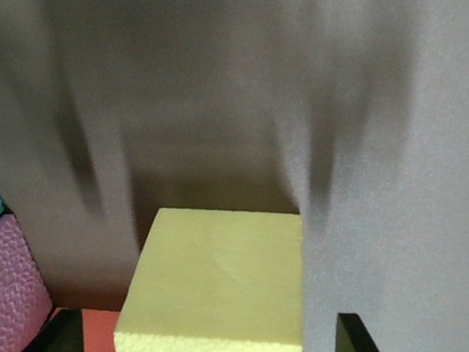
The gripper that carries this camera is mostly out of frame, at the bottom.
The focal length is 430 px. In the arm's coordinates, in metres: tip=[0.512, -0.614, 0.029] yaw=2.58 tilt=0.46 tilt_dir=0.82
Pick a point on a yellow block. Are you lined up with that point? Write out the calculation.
Yellow block: pixel (210, 325)
Where the gripper would land: (210, 335)
Error right in the image ≈ 0.004 m
Error up in the image ≈ 0.033 m
Image right, in the arm's axes = (cos(yaw), sin(yaw)) = (cos(2.58), sin(2.58)) = (-0.846, 0.533)
Image up, in the arm's axes = (-sin(yaw), cos(yaw)) = (-0.533, -0.846)
Move = error right × image right + error up × image up = 0.004 × (-0.846, 0.533) + 0.033 × (-0.533, -0.846) = (-0.021, -0.026) m
Target = tip + move = (0.512, -0.614) + (-0.021, -0.026) = (0.491, -0.640) m
Distance to move = √((-0.021)² + (-0.026)²) = 0.033 m
Lined up (within 0.02 m)? 0.033 ≥ 0.02, so no
